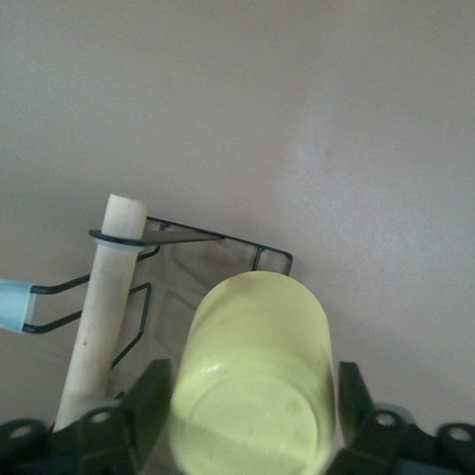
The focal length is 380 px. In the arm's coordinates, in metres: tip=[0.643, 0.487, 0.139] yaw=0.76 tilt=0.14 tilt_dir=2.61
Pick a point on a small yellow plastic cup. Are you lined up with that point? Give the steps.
Small yellow plastic cup: pixel (256, 380)
Spot straight below the gripper: (257, 378)
Error right in the image: about 0.004 m
Error up in the image: about 0.014 m
Image right, in the arm's axes = (cos(yaw), sin(yaw)) = (cos(0.76), sin(0.76)) = (0.725, 0.689)
Image up, in the arm's axes = (-sin(yaw), cos(yaw)) = (-0.689, 0.725)
Move = error right * image right + error up * image up = 0.004 * (0.725, 0.689) + 0.014 * (-0.689, 0.725) = (-0.007, 0.013) m
New position = tip + move = (0.643, 0.487) + (-0.007, 0.013) = (0.636, 0.500) m
Length of the move = sqrt((-0.007)^2 + 0.013^2) = 0.015 m
Lined up (within 0.02 m)? 0.015 < 0.02, so yes
